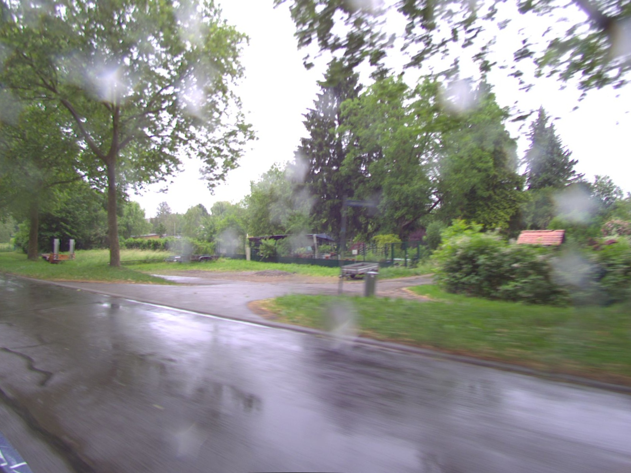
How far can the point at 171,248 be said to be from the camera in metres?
48.4

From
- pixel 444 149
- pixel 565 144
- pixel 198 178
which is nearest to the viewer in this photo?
pixel 198 178

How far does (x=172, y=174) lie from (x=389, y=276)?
1312 cm

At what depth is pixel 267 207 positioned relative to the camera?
48719mm

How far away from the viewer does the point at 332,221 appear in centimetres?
4437

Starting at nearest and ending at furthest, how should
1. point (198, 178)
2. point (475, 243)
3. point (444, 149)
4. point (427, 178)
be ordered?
point (475, 243) < point (198, 178) < point (427, 178) < point (444, 149)

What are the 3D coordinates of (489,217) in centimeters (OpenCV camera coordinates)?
(1499, -160, 3469)

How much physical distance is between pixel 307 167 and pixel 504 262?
3650 cm

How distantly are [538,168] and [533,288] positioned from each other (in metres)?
46.1

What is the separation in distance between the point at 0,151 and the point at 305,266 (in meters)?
22.7

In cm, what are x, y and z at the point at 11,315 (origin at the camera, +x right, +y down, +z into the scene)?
(-625, 158, 782)

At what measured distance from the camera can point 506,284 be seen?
14504 mm

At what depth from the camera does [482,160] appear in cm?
3314

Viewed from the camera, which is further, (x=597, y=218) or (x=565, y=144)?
(x=565, y=144)

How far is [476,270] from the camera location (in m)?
16.3

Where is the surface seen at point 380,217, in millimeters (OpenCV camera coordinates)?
(6713, -1934, 41087)

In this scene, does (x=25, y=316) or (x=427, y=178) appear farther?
(x=427, y=178)

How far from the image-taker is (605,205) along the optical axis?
57434 millimetres

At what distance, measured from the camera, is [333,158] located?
1864 inches

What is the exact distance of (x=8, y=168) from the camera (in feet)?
88.7

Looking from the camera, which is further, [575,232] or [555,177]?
[555,177]

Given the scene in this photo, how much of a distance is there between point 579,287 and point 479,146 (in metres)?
23.6

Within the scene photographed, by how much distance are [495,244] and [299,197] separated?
97.2ft
